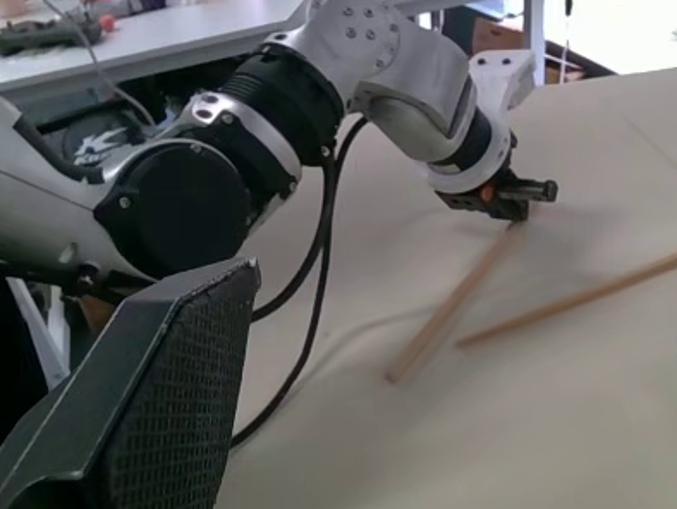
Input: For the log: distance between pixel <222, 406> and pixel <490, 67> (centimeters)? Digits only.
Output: 44.2
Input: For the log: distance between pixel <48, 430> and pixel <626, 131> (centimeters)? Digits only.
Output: 64.0
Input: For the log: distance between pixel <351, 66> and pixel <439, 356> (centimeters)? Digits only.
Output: 17.7
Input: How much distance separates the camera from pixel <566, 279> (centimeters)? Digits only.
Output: 44.9
